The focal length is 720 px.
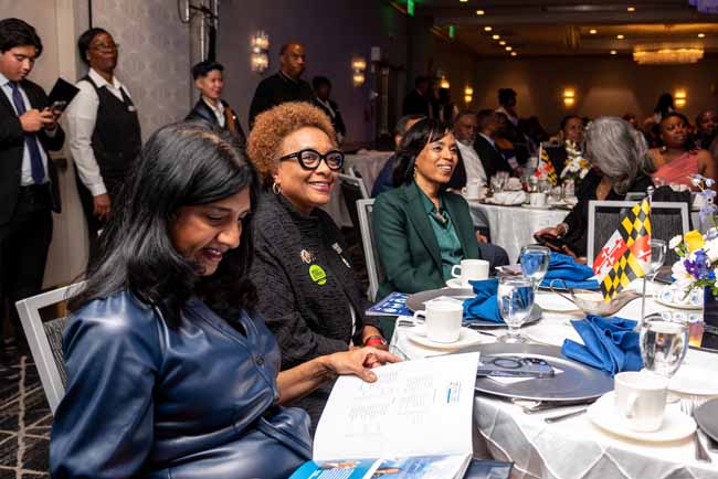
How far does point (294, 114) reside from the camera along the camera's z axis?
84.0 inches

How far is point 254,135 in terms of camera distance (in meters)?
2.15

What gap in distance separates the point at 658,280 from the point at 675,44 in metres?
17.3

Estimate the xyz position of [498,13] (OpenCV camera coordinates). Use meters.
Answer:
(2.70, -4.36, 13.82)

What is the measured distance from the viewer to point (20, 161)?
12.6 feet

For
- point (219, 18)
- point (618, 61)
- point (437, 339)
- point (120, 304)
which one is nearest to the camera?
point (120, 304)

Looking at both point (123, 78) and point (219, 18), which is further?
point (219, 18)

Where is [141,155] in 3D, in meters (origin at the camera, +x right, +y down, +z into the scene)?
(-0.37, -0.14, 1.21)

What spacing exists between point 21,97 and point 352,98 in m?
8.17

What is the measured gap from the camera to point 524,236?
4555 millimetres

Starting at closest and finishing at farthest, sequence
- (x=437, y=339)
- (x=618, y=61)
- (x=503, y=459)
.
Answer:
(x=503, y=459), (x=437, y=339), (x=618, y=61)

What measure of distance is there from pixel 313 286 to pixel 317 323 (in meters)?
0.11

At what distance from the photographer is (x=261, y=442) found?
129 cm

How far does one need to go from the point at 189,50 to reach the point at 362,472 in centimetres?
601

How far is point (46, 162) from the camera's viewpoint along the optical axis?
13.2 feet

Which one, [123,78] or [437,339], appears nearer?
[437,339]

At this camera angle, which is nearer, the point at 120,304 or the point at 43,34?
the point at 120,304

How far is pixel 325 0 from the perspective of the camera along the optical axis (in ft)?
33.8

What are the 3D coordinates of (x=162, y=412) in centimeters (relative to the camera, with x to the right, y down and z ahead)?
(-31, 28, 114)

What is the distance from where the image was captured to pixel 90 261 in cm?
122

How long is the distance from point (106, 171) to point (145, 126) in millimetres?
1236

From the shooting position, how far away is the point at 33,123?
386 cm

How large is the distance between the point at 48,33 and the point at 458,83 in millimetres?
15847
